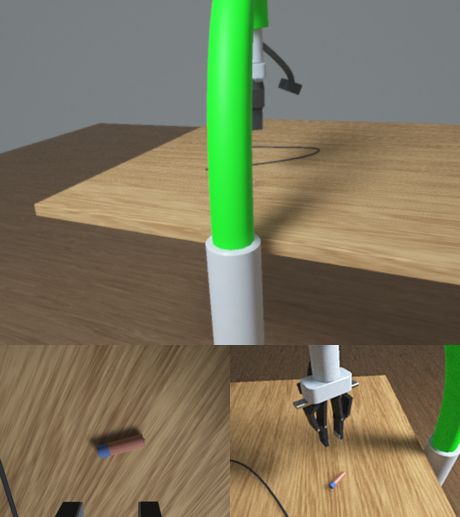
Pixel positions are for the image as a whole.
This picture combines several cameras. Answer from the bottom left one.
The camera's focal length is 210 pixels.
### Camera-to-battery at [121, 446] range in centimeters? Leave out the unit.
21.4

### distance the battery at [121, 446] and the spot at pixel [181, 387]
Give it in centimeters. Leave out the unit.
8.5

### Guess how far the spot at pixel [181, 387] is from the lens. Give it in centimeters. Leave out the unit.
20.4

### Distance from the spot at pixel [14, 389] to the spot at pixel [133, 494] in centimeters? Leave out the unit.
17.3

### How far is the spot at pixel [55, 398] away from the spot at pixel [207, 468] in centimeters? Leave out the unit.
18.5

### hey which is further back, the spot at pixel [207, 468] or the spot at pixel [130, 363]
spot at pixel [207, 468]

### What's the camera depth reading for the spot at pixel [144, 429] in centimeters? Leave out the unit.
22.1

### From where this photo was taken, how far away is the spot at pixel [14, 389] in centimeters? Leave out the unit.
21.7

